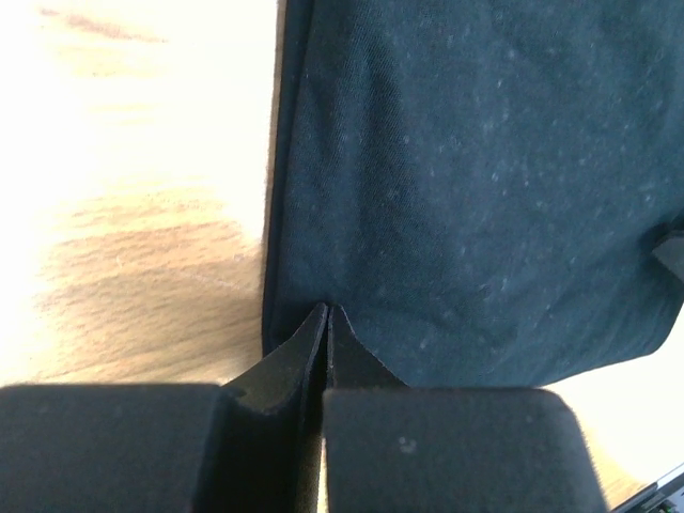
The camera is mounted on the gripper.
Question: How far sideways must you move the gripper to be aligned with the black cloth @ (478, 192)?
(A) 5.7 cm to the left
(B) 5.7 cm to the right
Answer: (B) 5.7 cm to the right

Question: Advance the TCP 9 cm along its approach direction: would it remain short of the black cloth @ (478, 192)?
(A) Yes
(B) No
Answer: (B) No

